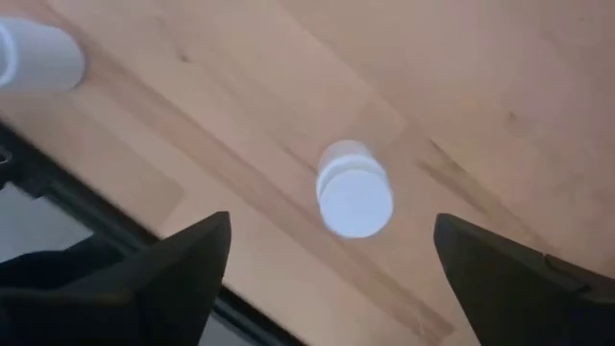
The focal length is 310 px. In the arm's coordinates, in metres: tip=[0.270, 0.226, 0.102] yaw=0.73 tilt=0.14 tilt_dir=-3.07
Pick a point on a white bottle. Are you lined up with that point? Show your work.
White bottle: pixel (41, 54)
Where the gripper would land: (338, 190)
Offset right in the picture ≈ -0.172 m
Offset up in the picture ≈ 0.064 m
Picture right, in the arm's axes = (cos(yaw), sin(yaw)) = (cos(0.73), sin(0.73)) = (0.745, 0.667)
Picture up, in the arm's axes = (-sin(yaw), cos(yaw)) = (-0.667, 0.745)
Move = offset right * picture right + offset up * picture up = -0.172 * (0.745, 0.667) + 0.064 * (-0.667, 0.745) = (-0.171, -0.067) m
Goal = tip + move = (0.270, 0.226) + (-0.171, -0.067) = (0.099, 0.159) m
Distance to move = sqrt((-0.171)^2 + (-0.067)^2) = 0.184 m
Lined up (within 0.02 m)? 0.184 >= 0.02, so no
